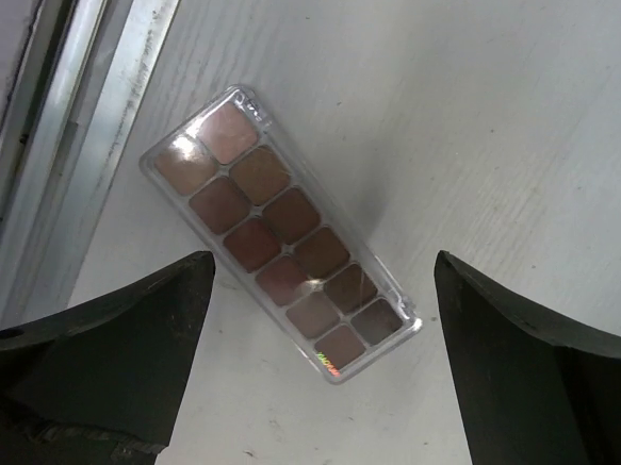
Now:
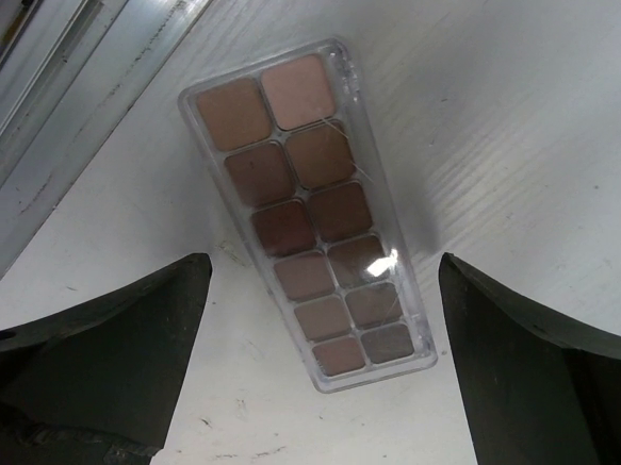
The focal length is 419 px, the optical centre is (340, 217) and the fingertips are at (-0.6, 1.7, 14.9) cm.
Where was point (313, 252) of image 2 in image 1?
[282, 256]
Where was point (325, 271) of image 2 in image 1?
[298, 270]
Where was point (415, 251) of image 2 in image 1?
[367, 231]
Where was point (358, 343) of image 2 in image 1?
[351, 329]
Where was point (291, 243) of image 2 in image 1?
[262, 254]
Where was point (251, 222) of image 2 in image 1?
[225, 246]
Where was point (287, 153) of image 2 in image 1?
[233, 182]
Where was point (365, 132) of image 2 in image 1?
[288, 145]
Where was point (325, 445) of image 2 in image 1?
[363, 445]
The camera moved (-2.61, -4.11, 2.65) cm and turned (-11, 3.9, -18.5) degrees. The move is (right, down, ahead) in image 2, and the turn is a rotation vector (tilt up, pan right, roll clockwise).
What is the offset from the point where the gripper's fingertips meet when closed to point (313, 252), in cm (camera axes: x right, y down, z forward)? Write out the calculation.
Match in image 1: (282, 256)
Lens distortion: small
Without the rotation = (282, 256) rotated by (11, -3.9, 18.5) degrees = (256, 151)
Shift in y = 151 - 252 = -101 px
Pixels from centre = 151 - 217 = -66 px
Depth = (focal length * move down - pixels from centre * move ahead) / shift = (419 * (-4.11) - (-66) * 2.65) / (-101) = (-1722.09 - (-174.9)) / (-101) = -1547.19 / (-101) = 15.3 cm
Right of the camera = (x - centre x) * depth / focal length = (313 - 340) * 15.3 / 419 = -1.0 cm
Down from the camera = (y - centre y) * depth / focal length = (252 - 217) * 15.3 / 419 = 1.3 cm
From the fingertips = (right, down, depth) - fingertips = (-1.0, 1.3, 15.3) - (-0.6, 1.7, 14.9) = (-0.4, -0.4, 0.4) cm
Would the fingertips close on that exact spot? yes
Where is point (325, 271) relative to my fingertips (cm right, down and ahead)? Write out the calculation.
Match in image 1: (298, 270)
Lens distortion: small
Without the rotation = (298, 270) rotated by (11, -3.9, 18.5) degrees = (268, 170)
Shift in y = 170 - 271 = -101 px
Pixels from centre = 170 - 217 = -47 px
Depth = (focal length * move down - pixels from centre * move ahead) / shift = (419 * (-4.11) - (-47) * 2.65) / (-101) = (-1722.09 - (-124.55)) / (-101) = -1597.54 / (-101) = 15.8 cm
Right of the camera = (x - centre x) * depth / focal length = (325 - 340) * 15.8 / 419 = -0.6 cm
Down from the camera = (y - centre y) * depth / focal length = (271 - 217) * 15.8 / 419 = 2.0 cm
From the fingertips = (right, down, depth) - fingertips = (-0.6, 2.0, 15.8) - (-0.6, 1.7, 14.9) = (0.0, 0.3, 0.9) cm
Would the fingertips close on that exact spot? yes
